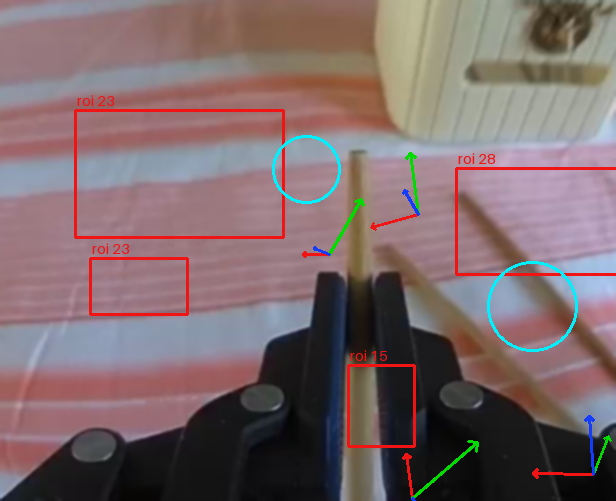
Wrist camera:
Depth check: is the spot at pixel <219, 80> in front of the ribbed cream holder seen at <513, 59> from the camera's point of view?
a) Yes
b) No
b
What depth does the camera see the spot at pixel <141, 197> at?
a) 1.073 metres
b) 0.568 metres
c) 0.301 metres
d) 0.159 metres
c
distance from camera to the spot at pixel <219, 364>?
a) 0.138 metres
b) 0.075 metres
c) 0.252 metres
c
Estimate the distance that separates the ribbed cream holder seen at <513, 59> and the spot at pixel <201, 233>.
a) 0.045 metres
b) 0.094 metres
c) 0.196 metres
c
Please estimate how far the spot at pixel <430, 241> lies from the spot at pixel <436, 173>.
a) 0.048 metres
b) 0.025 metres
a
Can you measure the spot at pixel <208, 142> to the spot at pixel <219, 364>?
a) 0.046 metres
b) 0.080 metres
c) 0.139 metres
c
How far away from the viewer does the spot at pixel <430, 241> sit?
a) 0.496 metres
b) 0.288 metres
b
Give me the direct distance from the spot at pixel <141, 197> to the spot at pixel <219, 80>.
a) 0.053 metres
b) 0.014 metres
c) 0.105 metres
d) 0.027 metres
c
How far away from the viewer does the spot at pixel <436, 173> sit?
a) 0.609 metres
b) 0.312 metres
b
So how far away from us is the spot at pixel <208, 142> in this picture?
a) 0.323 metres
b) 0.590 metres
a
